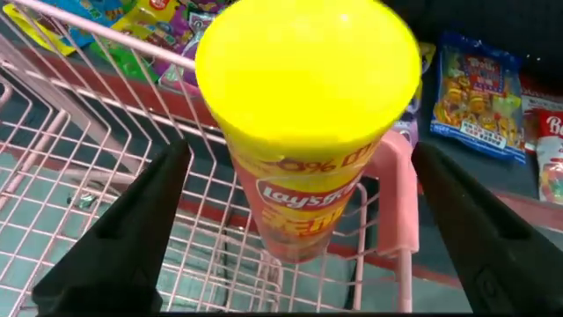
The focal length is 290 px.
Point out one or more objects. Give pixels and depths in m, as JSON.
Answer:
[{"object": "chip canister", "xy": [303, 207], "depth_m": 0.118}]

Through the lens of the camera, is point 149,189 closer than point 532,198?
Yes

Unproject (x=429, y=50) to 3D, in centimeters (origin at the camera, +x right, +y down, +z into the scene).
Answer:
(26.6, -20.1, 50.8)

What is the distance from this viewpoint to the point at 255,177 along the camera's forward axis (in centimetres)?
10.7

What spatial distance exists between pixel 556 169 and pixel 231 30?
0.570 meters

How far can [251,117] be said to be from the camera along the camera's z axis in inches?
3.16

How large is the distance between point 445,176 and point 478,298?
4.0cm

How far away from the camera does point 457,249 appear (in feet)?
0.311

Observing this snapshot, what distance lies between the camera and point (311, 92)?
0.082 m

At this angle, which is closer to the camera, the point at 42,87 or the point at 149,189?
the point at 149,189

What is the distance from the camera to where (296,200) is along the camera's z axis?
4.40 inches

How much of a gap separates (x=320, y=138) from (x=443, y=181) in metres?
0.056

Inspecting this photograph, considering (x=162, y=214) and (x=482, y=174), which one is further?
(x=482, y=174)

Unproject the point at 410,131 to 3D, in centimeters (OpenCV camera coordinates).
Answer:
(19.9, -4.8, 43.8)

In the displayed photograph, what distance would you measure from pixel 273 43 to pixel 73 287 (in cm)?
8.2

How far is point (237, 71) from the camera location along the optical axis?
0.085 meters

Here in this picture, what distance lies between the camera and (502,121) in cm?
45.5

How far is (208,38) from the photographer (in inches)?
3.52
